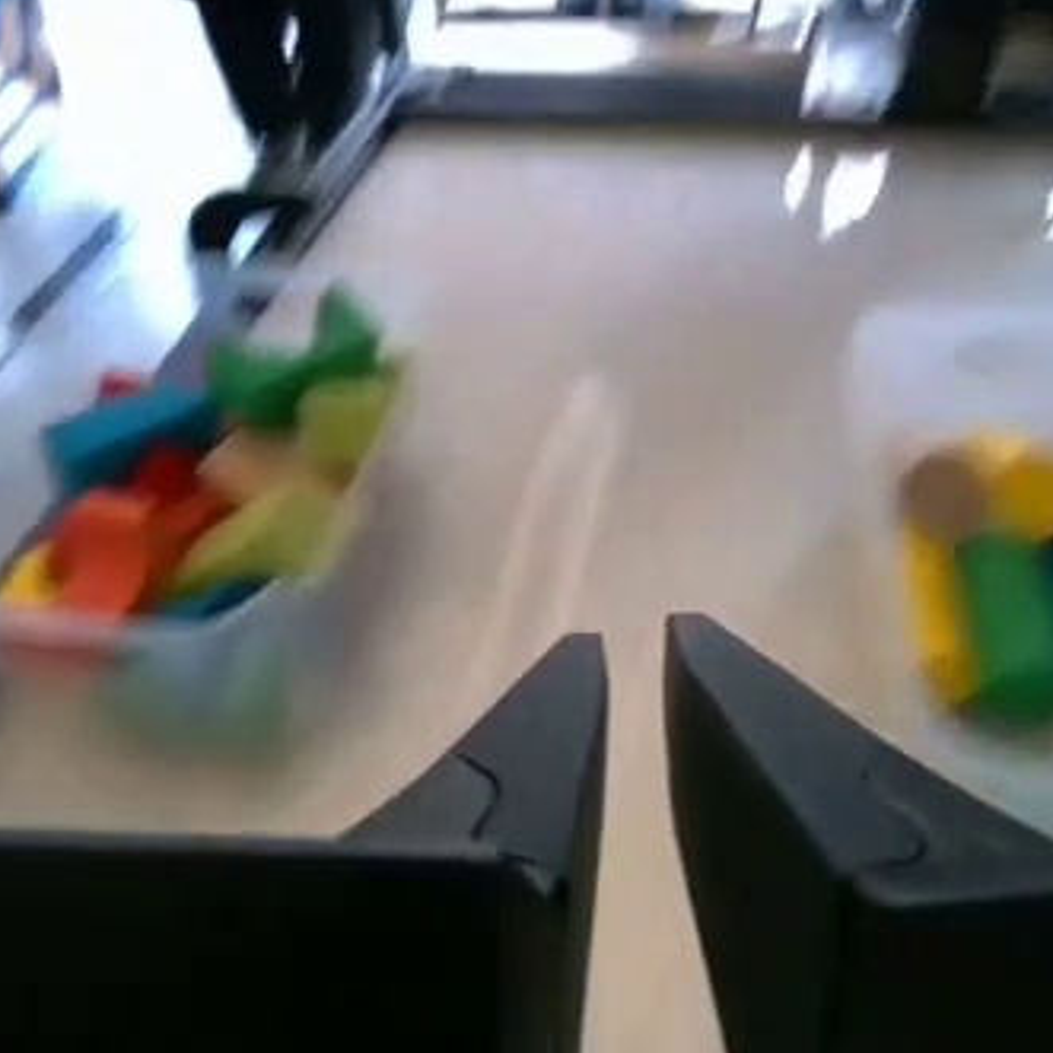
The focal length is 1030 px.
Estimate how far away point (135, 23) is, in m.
3.35
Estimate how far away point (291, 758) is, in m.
0.35
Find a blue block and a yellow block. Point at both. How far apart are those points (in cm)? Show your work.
Blue block: at (97, 440), depth ≈ 37.3 cm
Yellow block: at (930, 564), depth ≈ 34.6 cm
Offset across the image ≈ 29.4 cm
Depth offset = 37.3 - 34.6 = 2.7 cm
Distance = sqrt(offset across the image^2 + depth offset^2) = sqrt(29.4^2 + 2.7^2) = 29.5 cm
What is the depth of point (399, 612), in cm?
39.8
